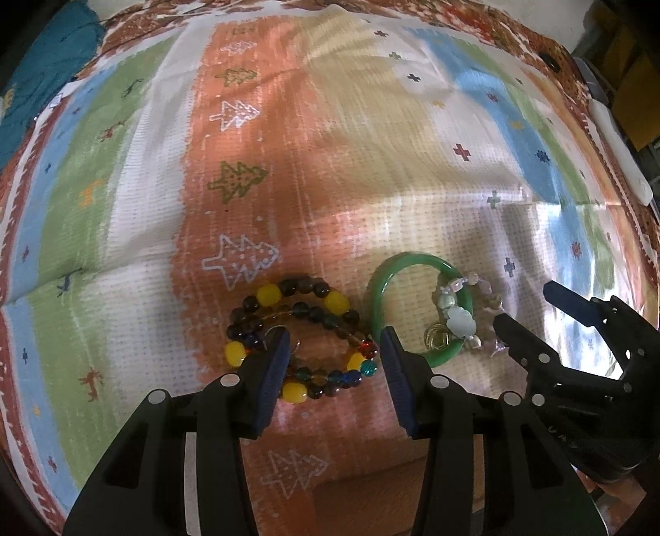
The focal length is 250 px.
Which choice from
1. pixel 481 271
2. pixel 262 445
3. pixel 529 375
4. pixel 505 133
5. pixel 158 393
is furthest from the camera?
pixel 505 133

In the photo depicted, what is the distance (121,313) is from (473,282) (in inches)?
9.13

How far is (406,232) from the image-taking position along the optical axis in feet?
0.522

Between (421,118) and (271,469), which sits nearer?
(271,469)

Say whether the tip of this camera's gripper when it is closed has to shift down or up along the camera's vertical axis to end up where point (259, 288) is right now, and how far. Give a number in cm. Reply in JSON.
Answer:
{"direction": "up", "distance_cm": 2.5}

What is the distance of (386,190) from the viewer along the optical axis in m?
0.154

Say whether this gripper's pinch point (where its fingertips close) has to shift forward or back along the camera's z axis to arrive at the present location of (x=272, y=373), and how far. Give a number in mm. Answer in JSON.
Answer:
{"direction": "back", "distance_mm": 42}

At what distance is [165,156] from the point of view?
15.2cm

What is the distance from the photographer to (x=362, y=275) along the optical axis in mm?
153

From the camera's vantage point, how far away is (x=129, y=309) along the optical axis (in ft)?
0.384

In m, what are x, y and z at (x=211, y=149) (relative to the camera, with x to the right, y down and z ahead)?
(-0.093, -0.093, 0.159)

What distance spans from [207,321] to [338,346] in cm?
7.8

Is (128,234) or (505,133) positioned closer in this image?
(128,234)

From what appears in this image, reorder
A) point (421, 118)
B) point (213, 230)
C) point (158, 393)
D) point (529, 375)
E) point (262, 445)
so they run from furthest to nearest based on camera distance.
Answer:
point (421, 118), point (213, 230), point (262, 445), point (529, 375), point (158, 393)

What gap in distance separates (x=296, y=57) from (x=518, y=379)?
0.369m

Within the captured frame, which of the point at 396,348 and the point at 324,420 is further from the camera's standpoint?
the point at 324,420

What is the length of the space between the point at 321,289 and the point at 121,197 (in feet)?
0.557

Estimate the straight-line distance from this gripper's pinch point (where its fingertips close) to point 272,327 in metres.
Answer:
0.035

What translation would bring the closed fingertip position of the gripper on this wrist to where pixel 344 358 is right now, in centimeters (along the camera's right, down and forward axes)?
(0.6, 1.6, 1.1)

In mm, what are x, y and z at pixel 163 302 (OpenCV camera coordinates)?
(-100, 18, 124)

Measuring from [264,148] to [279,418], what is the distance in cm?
18.0

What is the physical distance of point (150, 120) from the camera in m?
0.157

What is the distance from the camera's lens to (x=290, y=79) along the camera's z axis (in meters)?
0.188

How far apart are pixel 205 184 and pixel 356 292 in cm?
12.6

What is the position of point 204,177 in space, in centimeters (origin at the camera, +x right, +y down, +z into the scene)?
(-9.2, -6.7, 15.4)

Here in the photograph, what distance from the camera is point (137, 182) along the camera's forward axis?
0.469ft

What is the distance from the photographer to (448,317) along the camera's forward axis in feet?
0.489
